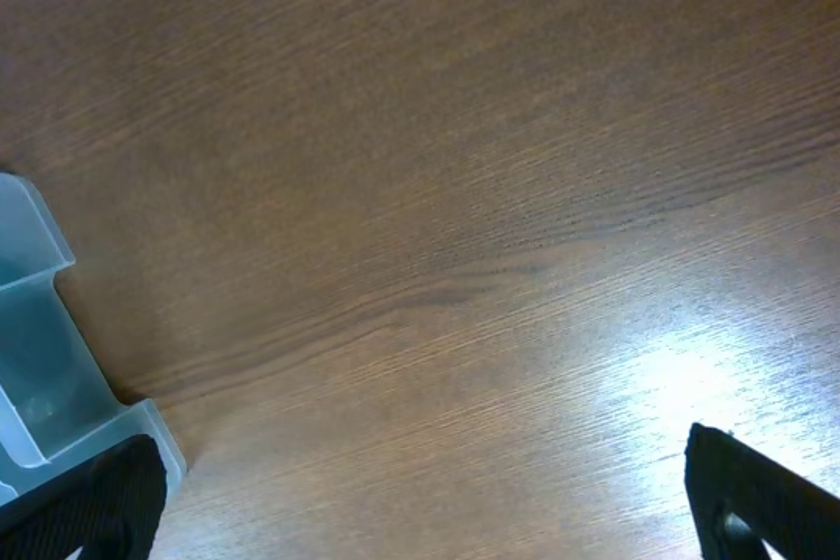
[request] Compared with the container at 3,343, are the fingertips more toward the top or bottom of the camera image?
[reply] Bottom
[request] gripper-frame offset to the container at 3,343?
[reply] Left by 223 millimeters, down by 77 millimeters, forward by 164 millimeters
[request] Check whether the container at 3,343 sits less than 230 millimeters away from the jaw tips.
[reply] Nope
